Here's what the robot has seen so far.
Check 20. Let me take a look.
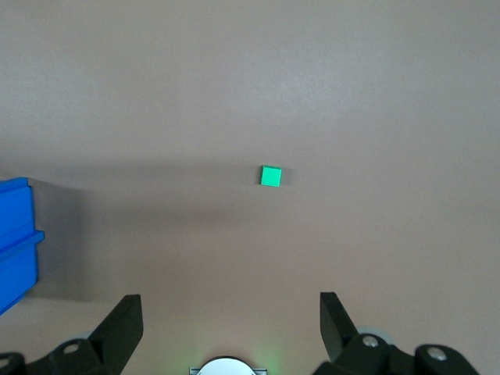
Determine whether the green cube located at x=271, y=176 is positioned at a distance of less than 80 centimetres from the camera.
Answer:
Yep.
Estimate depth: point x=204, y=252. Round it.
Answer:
Approx. 66 centimetres.
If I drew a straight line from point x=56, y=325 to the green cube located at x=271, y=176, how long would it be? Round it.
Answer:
Approx. 61 centimetres.
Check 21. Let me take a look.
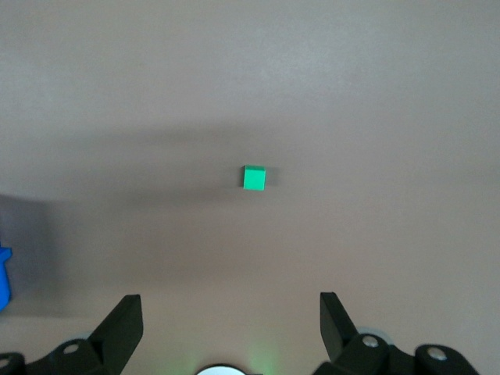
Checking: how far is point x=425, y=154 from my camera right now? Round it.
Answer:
Approx. 54 centimetres.
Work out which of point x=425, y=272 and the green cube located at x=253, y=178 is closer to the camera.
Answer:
The green cube located at x=253, y=178.
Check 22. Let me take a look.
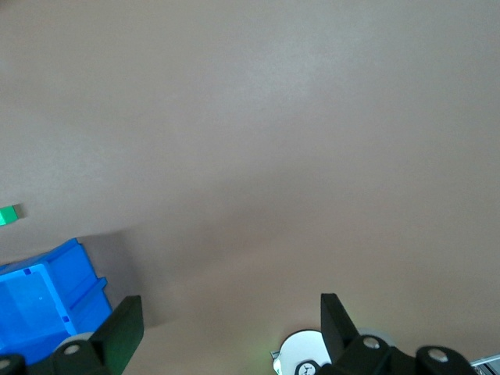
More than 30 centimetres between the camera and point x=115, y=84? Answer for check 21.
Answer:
Yep.
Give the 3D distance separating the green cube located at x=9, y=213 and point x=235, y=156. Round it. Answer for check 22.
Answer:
Approx. 54 centimetres.
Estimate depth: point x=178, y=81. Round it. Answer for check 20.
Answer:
Approx. 58 centimetres.
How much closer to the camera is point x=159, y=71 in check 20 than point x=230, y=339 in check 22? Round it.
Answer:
20 centimetres.
